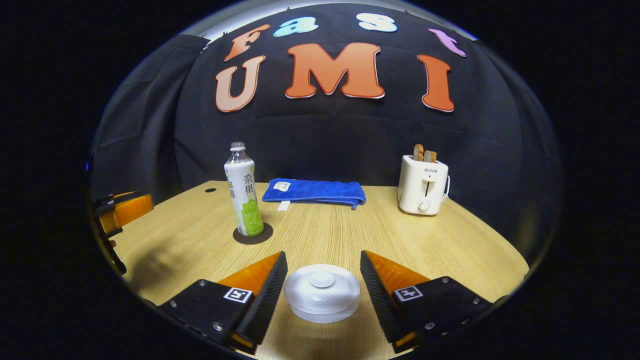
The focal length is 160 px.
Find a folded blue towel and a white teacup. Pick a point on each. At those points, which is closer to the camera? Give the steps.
Folded blue towel: pixel (314, 191), depth: about 55.4 cm
White teacup: pixel (322, 295), depth: about 12.0 cm
Depths: 12.0 < 55.4
Closer to the camera: white teacup
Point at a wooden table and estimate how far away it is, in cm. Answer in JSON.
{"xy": [325, 230], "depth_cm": 36.1}
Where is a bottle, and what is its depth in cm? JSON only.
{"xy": [243, 192], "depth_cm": 27.5}
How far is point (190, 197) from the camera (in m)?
0.514
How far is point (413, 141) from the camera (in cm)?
54.7
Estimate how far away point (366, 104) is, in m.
0.516
